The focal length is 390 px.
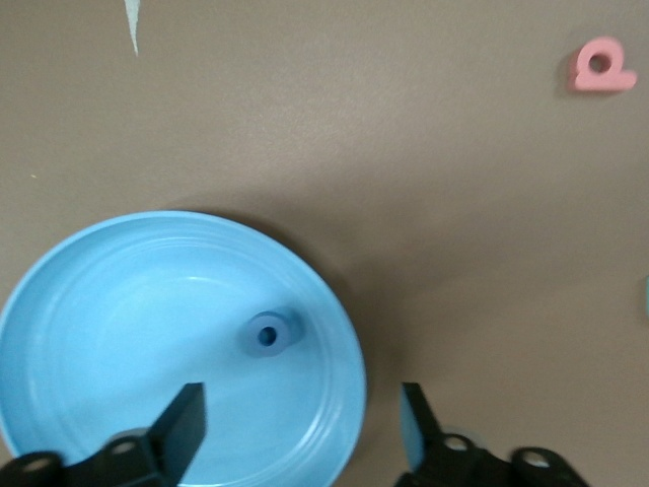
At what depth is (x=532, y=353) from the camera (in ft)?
0.778

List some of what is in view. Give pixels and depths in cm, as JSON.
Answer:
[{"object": "blue plate", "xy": [122, 303], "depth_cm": 22.1}]

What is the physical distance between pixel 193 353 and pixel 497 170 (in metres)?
0.201

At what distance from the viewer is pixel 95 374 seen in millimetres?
226

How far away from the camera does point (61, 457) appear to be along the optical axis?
0.339 ft

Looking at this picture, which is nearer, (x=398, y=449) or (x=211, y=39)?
(x=211, y=39)

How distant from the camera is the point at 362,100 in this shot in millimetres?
209

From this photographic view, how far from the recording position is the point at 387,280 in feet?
0.743

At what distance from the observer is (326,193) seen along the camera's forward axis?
21.7cm

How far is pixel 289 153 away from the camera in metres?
0.213

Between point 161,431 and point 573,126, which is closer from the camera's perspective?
point 161,431

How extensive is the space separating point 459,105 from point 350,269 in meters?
0.107

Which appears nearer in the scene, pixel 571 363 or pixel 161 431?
pixel 161 431

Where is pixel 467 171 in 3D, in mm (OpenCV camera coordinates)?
(78, -42, 217)

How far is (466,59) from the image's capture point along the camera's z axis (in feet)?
0.677

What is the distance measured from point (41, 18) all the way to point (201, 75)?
3.27 inches

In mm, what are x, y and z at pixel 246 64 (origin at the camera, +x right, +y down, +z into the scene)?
(-42, -96, 204)

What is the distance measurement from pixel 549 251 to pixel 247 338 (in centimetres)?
18.0
